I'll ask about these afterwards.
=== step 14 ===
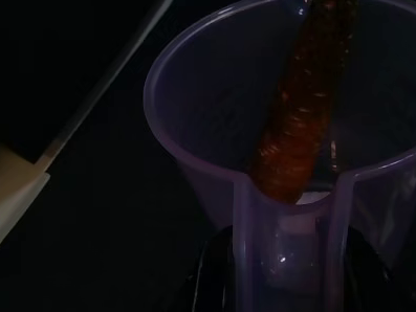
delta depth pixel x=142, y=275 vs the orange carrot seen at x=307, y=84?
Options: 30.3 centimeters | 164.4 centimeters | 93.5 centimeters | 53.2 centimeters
53.2 centimeters

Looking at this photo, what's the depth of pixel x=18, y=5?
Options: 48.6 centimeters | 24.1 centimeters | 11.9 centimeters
48.6 centimeters

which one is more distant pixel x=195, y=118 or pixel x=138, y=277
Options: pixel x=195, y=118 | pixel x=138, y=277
pixel x=138, y=277

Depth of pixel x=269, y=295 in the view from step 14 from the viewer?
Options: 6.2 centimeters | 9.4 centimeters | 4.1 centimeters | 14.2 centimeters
9.4 centimeters

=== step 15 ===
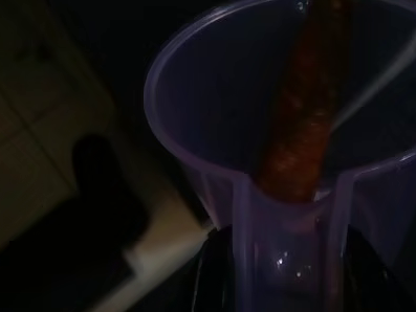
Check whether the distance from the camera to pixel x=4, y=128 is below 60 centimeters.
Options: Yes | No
No

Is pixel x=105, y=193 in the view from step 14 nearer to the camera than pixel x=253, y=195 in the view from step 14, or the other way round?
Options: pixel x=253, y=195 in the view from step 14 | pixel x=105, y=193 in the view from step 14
pixel x=253, y=195 in the view from step 14

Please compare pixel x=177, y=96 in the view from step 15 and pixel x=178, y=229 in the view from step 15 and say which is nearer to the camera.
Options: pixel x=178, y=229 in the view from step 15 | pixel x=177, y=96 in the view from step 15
pixel x=177, y=96 in the view from step 15

